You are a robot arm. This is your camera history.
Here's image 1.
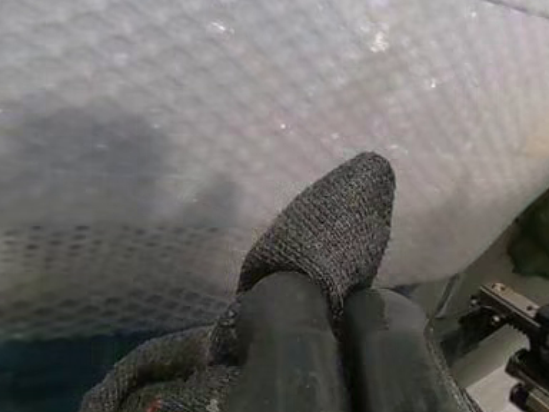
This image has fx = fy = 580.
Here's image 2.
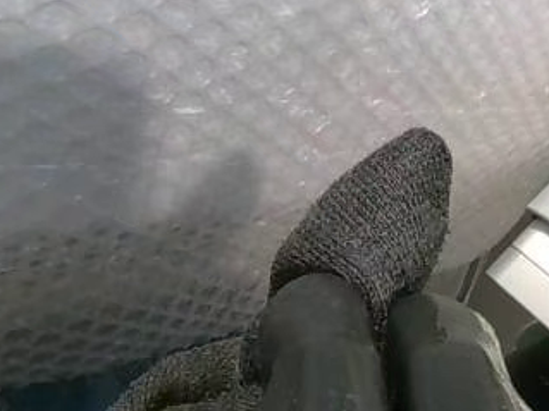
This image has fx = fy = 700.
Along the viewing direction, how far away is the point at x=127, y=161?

approx. 17.3 centimeters

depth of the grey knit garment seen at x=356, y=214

approx. 9.9 centimeters

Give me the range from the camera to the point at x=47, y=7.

approx. 13.8 centimeters

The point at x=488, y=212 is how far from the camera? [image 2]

approx. 31.3 centimeters

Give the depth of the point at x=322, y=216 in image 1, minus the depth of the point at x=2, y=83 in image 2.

-4.9 centimeters

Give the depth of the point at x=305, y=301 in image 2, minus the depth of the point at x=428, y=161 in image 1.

-17.5 centimeters

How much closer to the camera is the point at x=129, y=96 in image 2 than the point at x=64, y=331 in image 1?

7.4 centimeters

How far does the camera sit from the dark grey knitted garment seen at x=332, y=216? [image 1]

approx. 9.4 centimeters

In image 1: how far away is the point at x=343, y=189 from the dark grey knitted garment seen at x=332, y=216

approx. 0.6 centimeters

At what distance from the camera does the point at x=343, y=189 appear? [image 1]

approx. 9.7 centimeters

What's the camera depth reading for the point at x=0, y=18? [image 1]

approx. 14.7 centimeters

